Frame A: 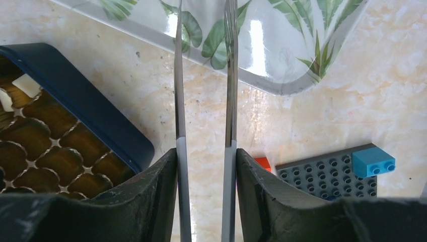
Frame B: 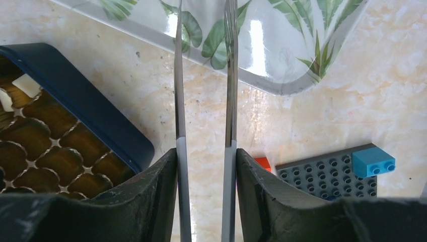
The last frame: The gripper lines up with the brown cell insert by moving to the left.
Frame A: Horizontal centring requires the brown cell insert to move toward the right.
